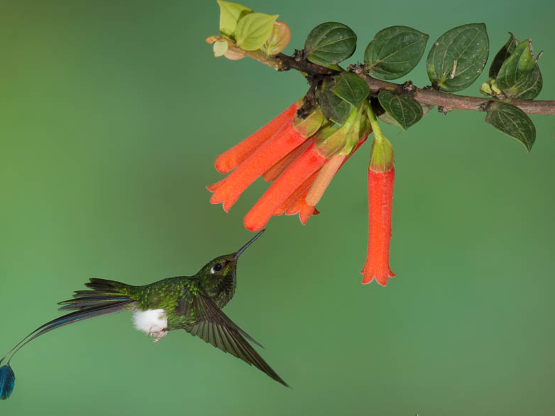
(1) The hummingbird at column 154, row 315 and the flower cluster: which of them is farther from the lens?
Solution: hummingbird
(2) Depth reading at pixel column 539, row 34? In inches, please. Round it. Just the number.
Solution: 18
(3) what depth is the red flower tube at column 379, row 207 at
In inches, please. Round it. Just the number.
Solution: 12
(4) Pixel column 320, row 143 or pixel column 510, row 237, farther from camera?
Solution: pixel column 510, row 237
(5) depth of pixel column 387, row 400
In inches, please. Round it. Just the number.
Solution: 19
